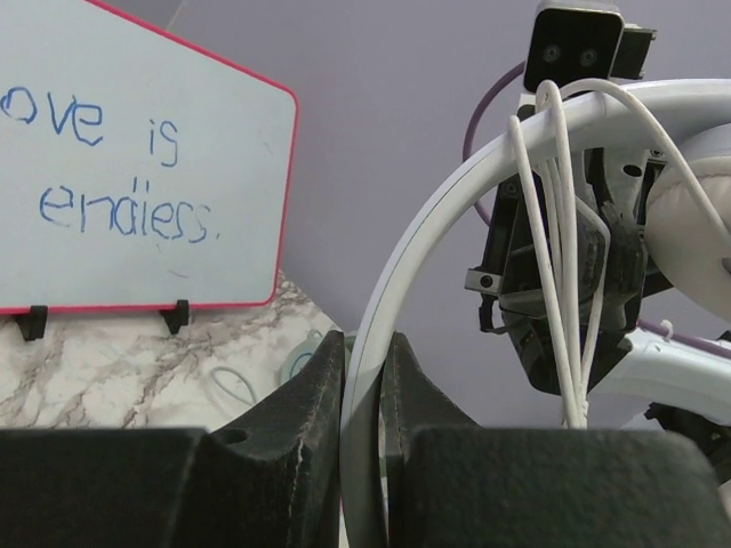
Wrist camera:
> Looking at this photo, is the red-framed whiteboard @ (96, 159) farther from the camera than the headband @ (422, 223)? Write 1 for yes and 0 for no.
1
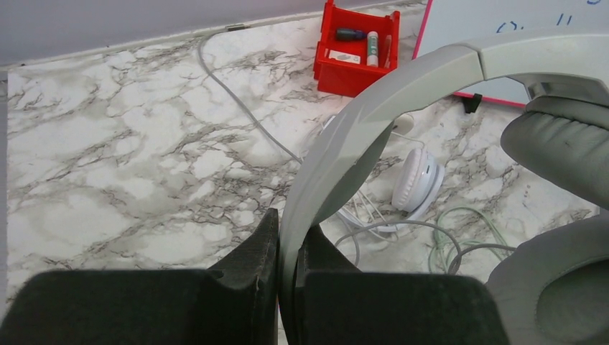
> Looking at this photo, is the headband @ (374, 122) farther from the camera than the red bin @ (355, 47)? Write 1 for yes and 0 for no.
0
